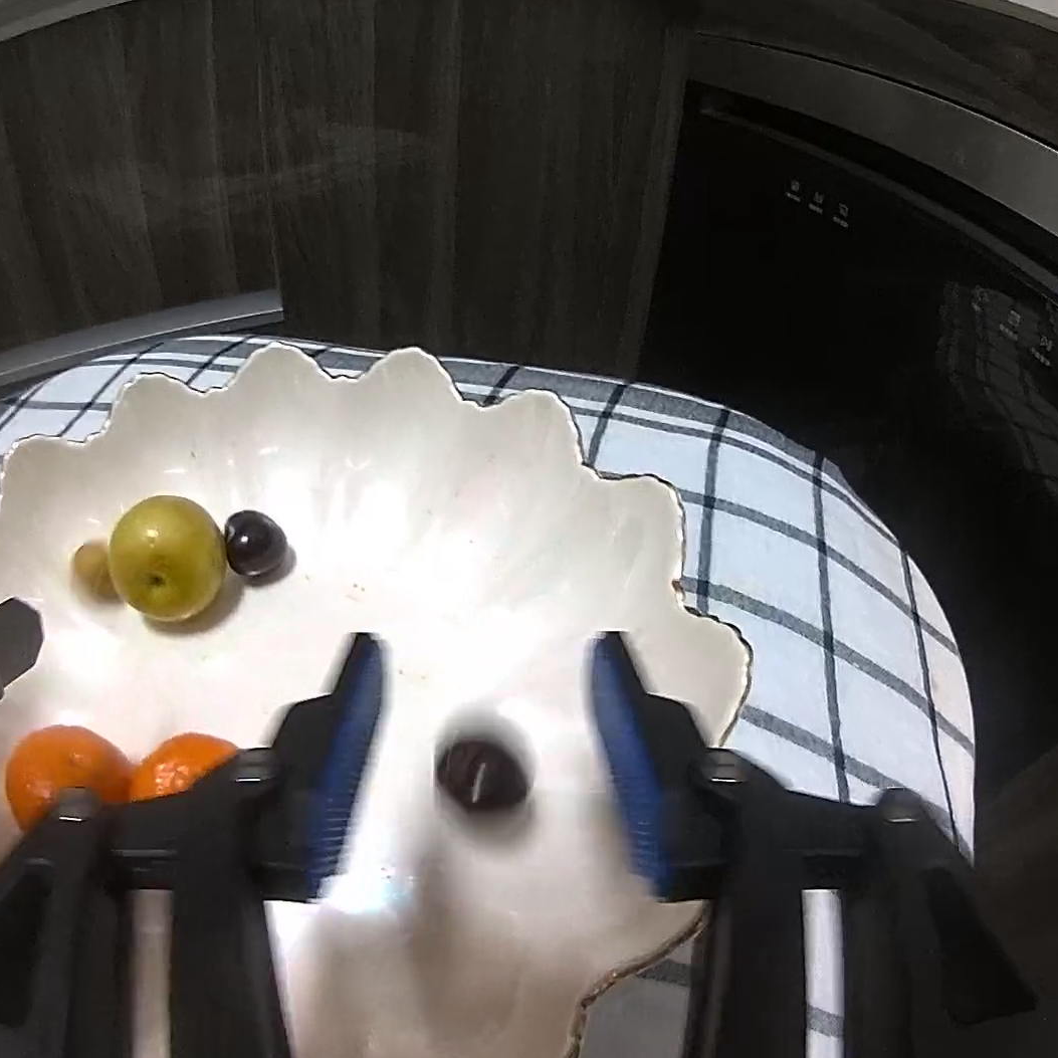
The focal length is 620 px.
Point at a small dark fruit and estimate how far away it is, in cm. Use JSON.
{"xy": [256, 545], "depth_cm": 23.4}
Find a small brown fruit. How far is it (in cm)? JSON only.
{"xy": [90, 567], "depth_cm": 21.9}
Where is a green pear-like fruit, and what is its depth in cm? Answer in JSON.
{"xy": [167, 556], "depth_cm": 20.3}
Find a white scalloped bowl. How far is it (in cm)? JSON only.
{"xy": [477, 433], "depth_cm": 24.8}
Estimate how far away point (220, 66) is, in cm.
40.5
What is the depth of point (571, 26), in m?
0.47
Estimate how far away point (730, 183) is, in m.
0.49
